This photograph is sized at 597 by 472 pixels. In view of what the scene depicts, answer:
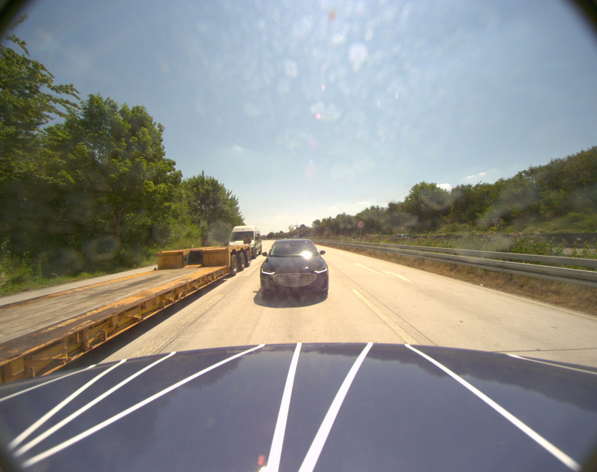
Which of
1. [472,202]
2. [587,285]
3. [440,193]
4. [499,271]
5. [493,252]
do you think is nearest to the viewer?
[587,285]

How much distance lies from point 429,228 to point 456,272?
3004cm

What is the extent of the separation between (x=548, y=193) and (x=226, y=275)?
1186 inches

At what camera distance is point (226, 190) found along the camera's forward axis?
4362 centimetres

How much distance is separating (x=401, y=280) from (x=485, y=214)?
2622 centimetres

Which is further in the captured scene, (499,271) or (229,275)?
(229,275)

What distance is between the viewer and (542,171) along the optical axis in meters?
20.8

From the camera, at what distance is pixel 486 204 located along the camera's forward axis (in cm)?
2782

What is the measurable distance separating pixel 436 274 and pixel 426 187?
33.6 metres

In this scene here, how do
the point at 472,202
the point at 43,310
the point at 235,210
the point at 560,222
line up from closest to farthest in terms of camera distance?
1. the point at 43,310
2. the point at 560,222
3. the point at 472,202
4. the point at 235,210

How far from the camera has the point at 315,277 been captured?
4951 millimetres

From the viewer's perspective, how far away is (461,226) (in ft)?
89.6

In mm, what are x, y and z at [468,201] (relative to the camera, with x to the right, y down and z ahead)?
(22926, -4965, 28422)

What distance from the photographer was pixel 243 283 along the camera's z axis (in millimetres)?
7845

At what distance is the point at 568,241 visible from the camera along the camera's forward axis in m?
15.5

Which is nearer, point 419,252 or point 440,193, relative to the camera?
point 419,252

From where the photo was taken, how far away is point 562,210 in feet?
60.1

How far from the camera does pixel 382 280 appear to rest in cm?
755

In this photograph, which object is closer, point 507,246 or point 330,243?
point 507,246

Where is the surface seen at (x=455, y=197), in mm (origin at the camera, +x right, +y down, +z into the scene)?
(23290, -6142, 31288)

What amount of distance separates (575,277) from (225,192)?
142 ft

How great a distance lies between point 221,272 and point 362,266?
685 centimetres

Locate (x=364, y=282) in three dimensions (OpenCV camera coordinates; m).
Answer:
(2.23, 1.54, 7.24)
